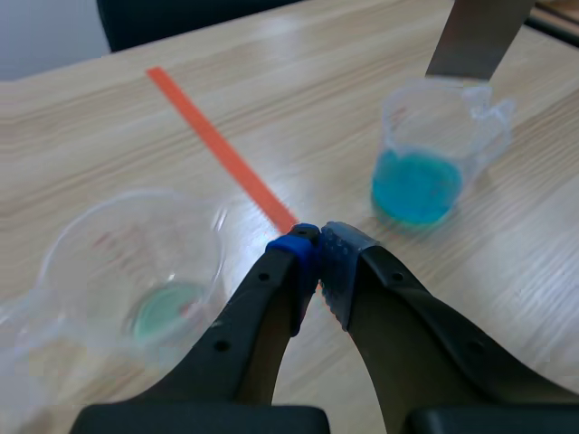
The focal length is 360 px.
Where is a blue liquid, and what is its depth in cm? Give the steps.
Position in the image: (417, 185)
Edge pixels: (372, 177), (457, 198)
Size in pixels = sqrt((457 - 372)**2 + (198 - 177)**2) = 88 px
Real size ~ 7.1 cm
Distance from the camera = focal length * real size / size in pixels = 360 * 7.1 / 88 = 29.0 cm
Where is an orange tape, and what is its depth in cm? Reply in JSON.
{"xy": [276, 212], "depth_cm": 31.5}
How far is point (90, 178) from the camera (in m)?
0.332
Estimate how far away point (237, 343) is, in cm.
6.4
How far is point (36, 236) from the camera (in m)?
0.292
